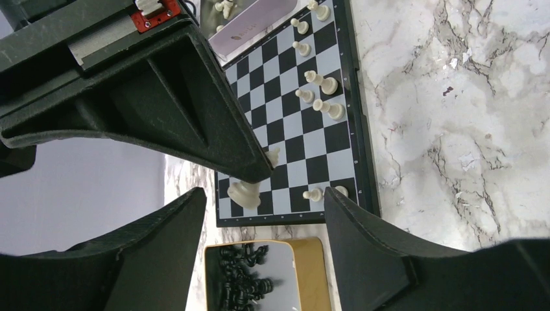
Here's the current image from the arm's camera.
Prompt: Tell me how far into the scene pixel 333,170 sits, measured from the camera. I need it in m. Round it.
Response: The depth is 0.32 m.

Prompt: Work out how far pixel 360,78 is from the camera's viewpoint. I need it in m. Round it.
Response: Somewhere near 0.32 m.

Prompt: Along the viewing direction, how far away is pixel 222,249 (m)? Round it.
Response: It's about 0.45 m away.

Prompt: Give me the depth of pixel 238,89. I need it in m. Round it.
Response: It's about 0.46 m away.

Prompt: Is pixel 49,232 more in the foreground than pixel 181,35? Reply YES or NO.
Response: NO

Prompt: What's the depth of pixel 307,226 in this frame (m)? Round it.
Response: About 0.36 m.

